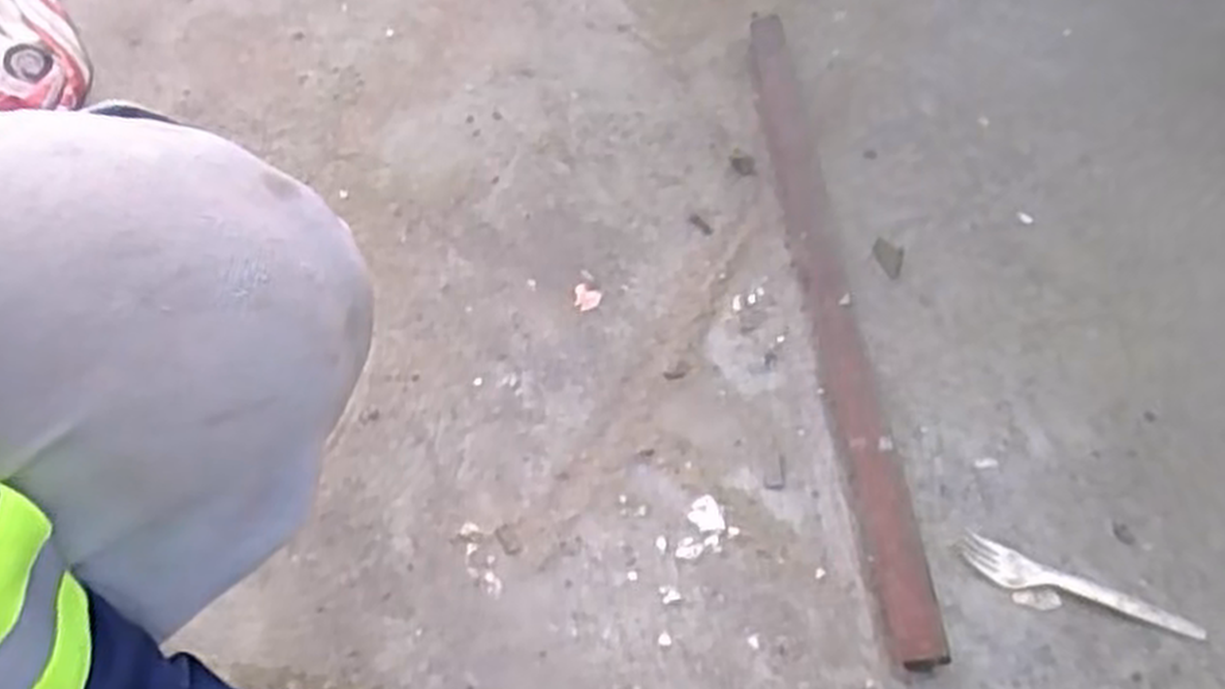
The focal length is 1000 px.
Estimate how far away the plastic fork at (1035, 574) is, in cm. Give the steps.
Edge pixels: (958, 541), (1205, 640)
Physical span ≈ 16.6 cm
Apparent span = √((1205 - 958)² + (640 - 541)²) = 266 px
Depth = focal length · physical span / apparent span = 1000 · 16.6 / 266 = 62.4 cm
